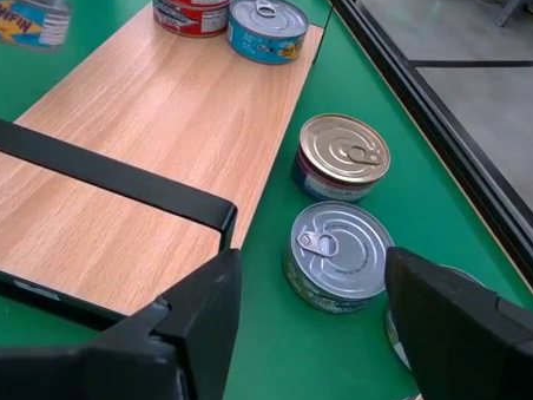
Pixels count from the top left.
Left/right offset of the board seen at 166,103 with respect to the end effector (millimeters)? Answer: Left: 103 millimeters
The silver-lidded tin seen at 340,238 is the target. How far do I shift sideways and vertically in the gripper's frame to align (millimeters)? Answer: Right: 43 millimeters, down: 79 millimeters
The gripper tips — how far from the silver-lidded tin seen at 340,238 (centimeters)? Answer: About 20.4 centimeters
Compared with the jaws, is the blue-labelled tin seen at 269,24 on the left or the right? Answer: Left
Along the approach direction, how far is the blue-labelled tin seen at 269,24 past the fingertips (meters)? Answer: About 0.337 meters
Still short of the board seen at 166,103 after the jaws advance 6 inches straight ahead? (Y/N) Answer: Y
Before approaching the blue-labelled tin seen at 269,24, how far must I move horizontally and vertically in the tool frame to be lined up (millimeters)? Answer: Left: 14 millimeters, up: 89 millimeters
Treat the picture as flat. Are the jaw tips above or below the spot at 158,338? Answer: Above
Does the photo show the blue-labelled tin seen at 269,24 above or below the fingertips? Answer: Above
